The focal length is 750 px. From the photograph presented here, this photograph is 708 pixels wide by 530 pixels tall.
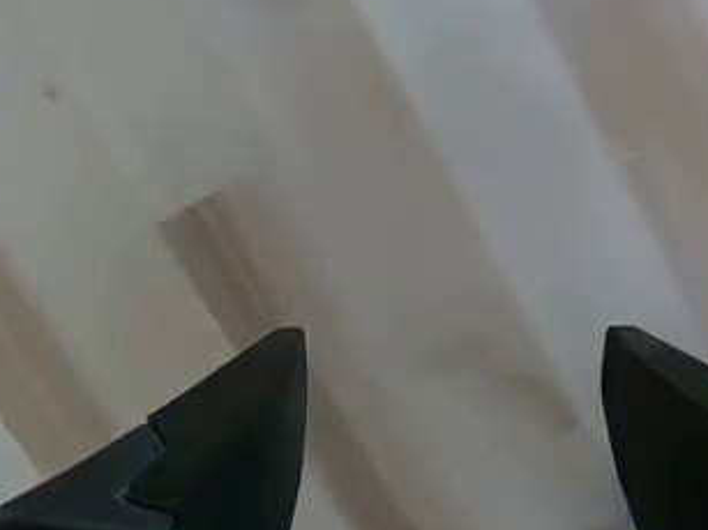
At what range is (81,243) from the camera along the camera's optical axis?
0.24 metres

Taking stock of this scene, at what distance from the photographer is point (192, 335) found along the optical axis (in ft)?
0.79

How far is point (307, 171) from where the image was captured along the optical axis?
0.22 meters

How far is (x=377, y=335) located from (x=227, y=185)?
6.4 cm

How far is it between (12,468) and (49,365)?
4.4 cm

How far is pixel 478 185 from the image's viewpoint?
0.702ft

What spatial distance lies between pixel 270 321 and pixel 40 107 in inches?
3.73

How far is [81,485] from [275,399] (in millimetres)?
26

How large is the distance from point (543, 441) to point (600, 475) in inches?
0.85

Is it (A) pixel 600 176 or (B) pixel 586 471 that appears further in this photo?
(B) pixel 586 471

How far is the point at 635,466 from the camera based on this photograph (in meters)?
0.10

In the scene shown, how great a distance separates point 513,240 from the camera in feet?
0.71

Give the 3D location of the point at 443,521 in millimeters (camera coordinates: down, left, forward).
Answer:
(84, -30, 249)

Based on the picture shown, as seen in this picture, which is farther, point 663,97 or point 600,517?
point 600,517

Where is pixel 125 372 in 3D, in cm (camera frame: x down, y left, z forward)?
(3.5, 7.4, 24.9)

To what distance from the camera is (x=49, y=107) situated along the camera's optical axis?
225 millimetres

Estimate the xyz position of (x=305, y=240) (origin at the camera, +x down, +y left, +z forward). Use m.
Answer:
(-0.007, 0.014, 0.226)

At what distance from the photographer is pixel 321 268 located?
0.23 meters

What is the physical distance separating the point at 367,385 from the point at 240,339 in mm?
42

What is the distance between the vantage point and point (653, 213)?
209mm

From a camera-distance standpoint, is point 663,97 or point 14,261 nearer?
point 663,97
